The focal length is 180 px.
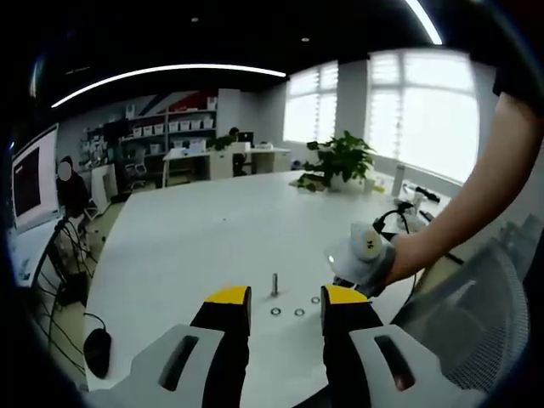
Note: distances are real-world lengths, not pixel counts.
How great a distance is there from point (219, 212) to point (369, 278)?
0.597m

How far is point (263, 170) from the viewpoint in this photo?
12.579 feet

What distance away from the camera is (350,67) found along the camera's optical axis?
2.211 metres

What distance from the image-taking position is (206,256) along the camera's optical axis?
429 millimetres

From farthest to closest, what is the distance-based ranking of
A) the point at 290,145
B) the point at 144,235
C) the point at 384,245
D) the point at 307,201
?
the point at 290,145
the point at 307,201
the point at 144,235
the point at 384,245

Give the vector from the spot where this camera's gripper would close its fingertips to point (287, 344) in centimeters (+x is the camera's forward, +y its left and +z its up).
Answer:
(10.8, -0.9, -17.3)

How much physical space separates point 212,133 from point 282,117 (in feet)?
6.965

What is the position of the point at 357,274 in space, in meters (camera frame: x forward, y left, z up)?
(0.191, -0.087, -0.079)

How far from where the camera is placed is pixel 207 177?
3059 mm

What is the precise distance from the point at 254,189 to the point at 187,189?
15.40 inches

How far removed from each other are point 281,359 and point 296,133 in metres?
4.306

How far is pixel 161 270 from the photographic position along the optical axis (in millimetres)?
349

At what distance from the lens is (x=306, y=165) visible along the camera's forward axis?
1.021 m

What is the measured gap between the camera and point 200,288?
0.326 metres

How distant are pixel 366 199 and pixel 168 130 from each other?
525.2 cm

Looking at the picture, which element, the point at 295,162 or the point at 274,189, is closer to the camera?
the point at 274,189

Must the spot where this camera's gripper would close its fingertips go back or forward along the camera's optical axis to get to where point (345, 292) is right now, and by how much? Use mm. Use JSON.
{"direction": "back", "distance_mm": 30}

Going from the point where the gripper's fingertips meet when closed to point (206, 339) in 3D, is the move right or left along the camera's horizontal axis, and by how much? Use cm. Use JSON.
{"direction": "left", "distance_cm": 2.8}

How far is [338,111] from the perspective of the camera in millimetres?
2702

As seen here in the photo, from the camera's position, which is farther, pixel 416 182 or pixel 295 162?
pixel 295 162

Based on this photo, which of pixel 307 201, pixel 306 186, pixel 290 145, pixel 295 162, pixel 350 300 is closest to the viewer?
pixel 350 300

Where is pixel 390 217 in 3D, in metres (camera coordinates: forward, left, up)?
(0.718, -0.486, -0.043)

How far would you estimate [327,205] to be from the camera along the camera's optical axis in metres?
0.815

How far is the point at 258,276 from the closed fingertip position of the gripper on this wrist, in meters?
0.284

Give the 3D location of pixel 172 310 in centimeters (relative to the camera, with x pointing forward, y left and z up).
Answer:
(25.8, 21.7, -20.0)

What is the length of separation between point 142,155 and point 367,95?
16.381 ft

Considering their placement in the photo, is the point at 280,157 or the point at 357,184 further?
the point at 280,157
